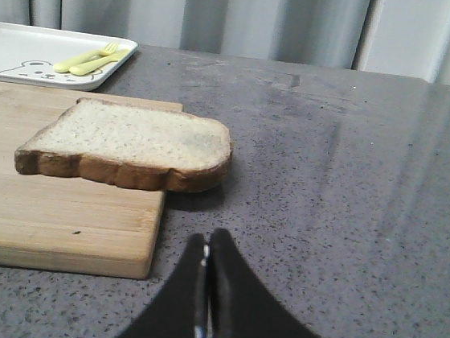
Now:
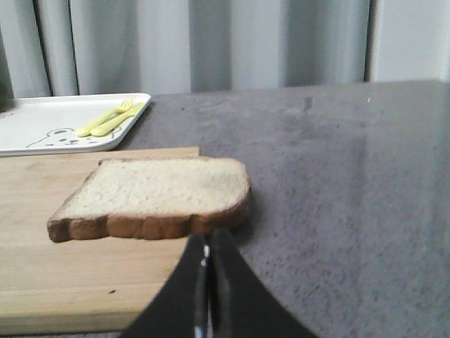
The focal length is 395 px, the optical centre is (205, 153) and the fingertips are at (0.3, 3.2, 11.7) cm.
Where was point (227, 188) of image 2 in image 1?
[208, 148]
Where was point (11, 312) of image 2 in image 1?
out of view
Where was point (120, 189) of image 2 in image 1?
[98, 131]
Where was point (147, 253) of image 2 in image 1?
[118, 200]
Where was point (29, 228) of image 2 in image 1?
out of view
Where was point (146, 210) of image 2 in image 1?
[123, 156]
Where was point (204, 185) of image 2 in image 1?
[186, 142]
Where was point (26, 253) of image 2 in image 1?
out of view
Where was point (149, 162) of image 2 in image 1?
[131, 110]
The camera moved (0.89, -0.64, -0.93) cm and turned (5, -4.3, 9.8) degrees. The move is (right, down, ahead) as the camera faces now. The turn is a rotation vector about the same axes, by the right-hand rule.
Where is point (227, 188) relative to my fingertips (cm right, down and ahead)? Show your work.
Match in image 1: (208, 148)
Lens distortion: small
With the camera's turn undone = (208, 148) rotated by (-5, 4.3, -9.8) degrees = (240, 179)
Disparity in x = 240 - 227 = 13 px
Pixels from centre = 240 - 205 = 35 px
Depth = (focal length * move right - pixels from centre * move ahead) / disparity = (395 * 0.89 - 35 * (-0.93)) / 13 = (351.55 - (-32.55)) / 13 = 384.1 / 13 = 29.5 cm
Right of the camera = (x - centre x) * depth / focal length = (227 - 205) * 29.5 / 395 = 1.6 cm
Down from the camera = (y - centre y) * depth / focal length = (188 - 153) * 29.5 / 395 = 2.6 cm
Offset = (right, down, depth) - fingertips = (1.6, 2.6, 29.5) - (0.3, 3.2, 11.7) = (1.3, -0.6, 17.8) cm
Would the fingertips close on that exact spot? no
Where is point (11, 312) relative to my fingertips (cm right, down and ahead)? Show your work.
Match in image 1: out of view, so can't triangulate
Depth ~ 21.9 cm
Right of the camera ~ -10.6 cm
Down from the camera ~ 8.7 cm
Offset = (right, down, depth) - fingertips = (-10.6, 8.7, 21.9) - (0.3, 3.2, 11.7) = (-10.9, 5.5, 10.2) cm
Would the fingertips close on that exact spot? no
